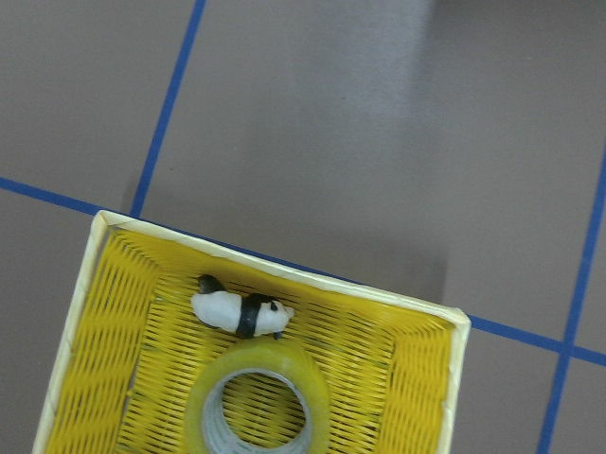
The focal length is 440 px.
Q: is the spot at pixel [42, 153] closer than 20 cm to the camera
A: no
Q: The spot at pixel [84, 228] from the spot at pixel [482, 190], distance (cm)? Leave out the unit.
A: 37.4
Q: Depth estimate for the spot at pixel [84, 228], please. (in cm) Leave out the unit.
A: 41.0
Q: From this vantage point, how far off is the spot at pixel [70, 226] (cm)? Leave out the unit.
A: 41.1
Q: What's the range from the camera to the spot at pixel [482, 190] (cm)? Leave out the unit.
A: 40.7
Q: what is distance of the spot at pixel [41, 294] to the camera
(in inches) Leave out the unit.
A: 16.0
